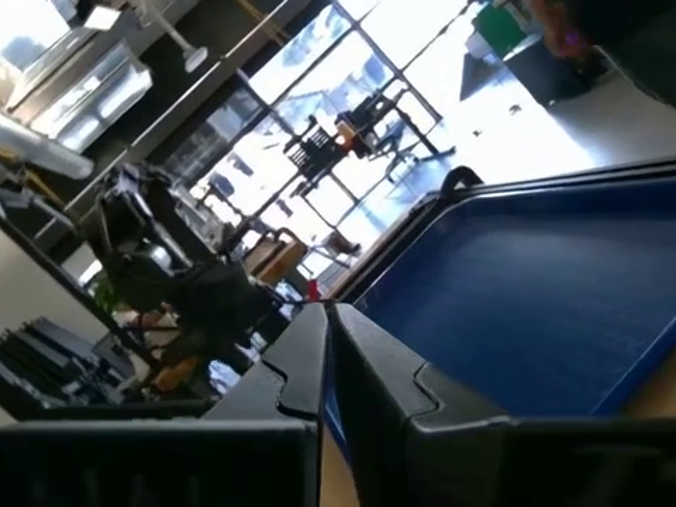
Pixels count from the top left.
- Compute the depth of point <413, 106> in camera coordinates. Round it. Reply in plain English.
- That's 4.8 m.
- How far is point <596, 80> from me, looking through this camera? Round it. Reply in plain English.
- I'd estimate 3.2 m.
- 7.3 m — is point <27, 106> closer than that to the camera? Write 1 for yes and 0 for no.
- 1
